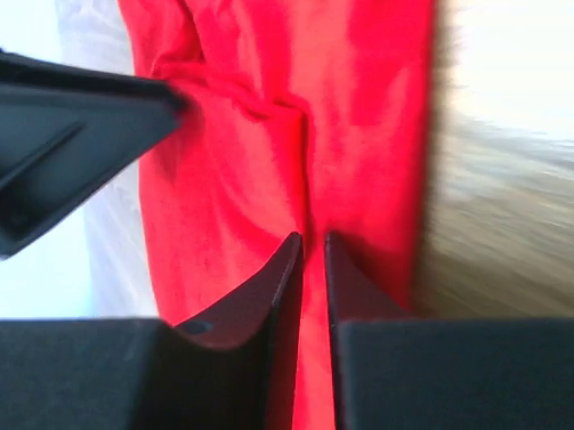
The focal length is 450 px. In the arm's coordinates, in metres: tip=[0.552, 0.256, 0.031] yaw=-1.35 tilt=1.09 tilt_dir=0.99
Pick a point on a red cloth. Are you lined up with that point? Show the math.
Red cloth: pixel (283, 15)
Where the gripper would land, going straight down: (317, 240)
Gap right in the picture ≈ -0.014 m
Gap up in the picture ≈ 0.074 m
Picture right, in the arm's axes = (cos(yaw), sin(yaw)) = (cos(-1.35), sin(-1.35)) = (0.219, -0.976)
Picture up, in the arm's axes = (-sin(yaw), cos(yaw)) = (0.976, 0.219)
Move = gap right × picture right + gap up × picture up = -0.014 × (0.219, -0.976) + 0.074 × (0.976, 0.219) = (0.069, 0.030) m
Target = tip + move = (0.552, 0.256) + (0.069, 0.030) = (0.621, 0.286) m
Length of the move = √(0.069² + 0.030²) = 0.075 m
Lined up (within 0.02 m)? 0.075 ≥ 0.02, so no
